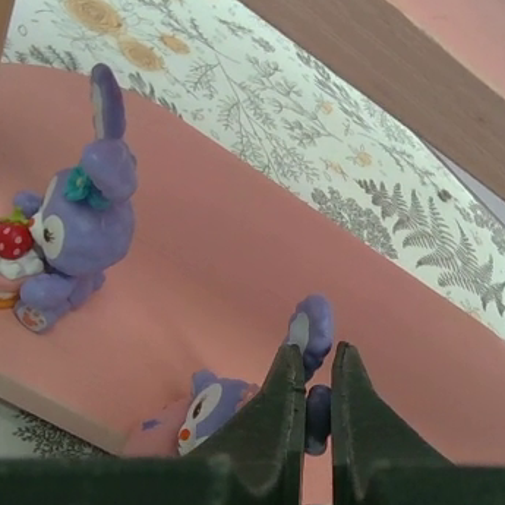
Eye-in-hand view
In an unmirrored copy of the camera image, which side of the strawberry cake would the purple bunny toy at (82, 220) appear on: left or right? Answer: right
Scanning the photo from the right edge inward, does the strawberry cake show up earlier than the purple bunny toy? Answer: no
